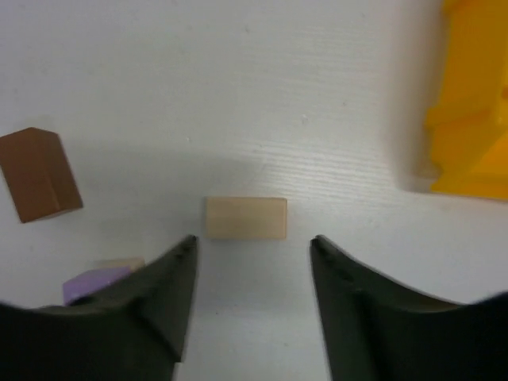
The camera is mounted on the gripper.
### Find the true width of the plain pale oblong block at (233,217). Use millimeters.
30 millimetres

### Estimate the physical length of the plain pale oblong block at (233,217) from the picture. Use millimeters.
57 millimetres

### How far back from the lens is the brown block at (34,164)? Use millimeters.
204 millimetres

